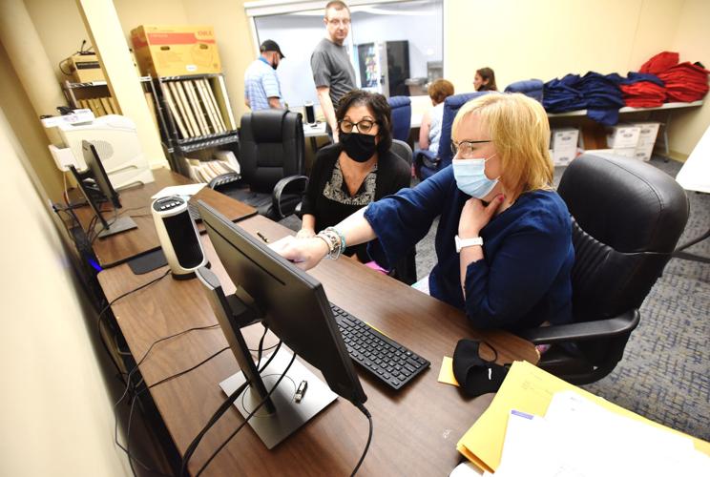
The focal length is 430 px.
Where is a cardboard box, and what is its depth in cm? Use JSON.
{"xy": [176, 50], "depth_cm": 283.0}
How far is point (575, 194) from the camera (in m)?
1.069
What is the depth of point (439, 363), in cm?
80.1
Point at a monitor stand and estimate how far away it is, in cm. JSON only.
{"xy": [262, 382], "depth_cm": 74.0}
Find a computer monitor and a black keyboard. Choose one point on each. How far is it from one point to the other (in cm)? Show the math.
Computer monitor: pixel (280, 315), depth ≈ 63.7 cm
Black keyboard: pixel (378, 351), depth ≈ 82.7 cm
Offset in the image plane ≈ 18.7 cm
Depth offset = 82.7 − 63.7 = 19.0 cm
Total distance = √(offset in the image plane² + depth offset²) = √(18.7² + 19.0²) = 26.7 cm
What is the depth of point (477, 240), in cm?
91.8
